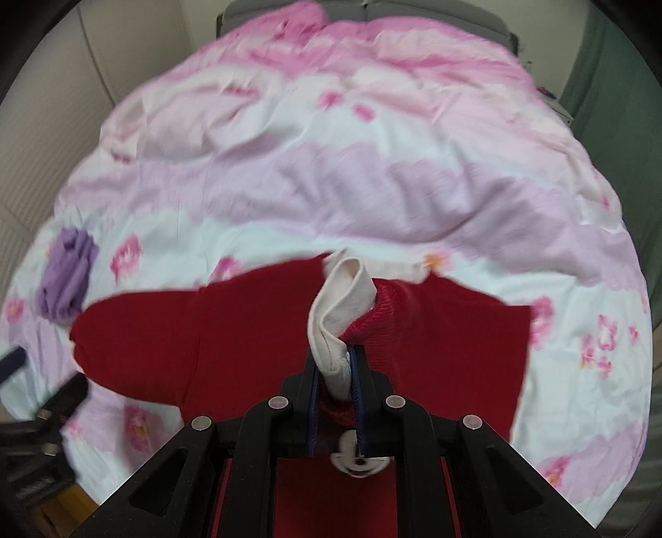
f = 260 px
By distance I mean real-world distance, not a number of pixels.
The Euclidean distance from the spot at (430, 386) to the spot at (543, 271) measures 223 millimeters.
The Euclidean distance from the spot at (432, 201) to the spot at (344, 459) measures 291 millimeters.
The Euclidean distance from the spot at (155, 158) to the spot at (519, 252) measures 610 millimeters.
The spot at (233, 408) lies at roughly 220 millimeters from the camera.
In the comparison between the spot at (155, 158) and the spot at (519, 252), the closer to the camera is the spot at (519, 252).
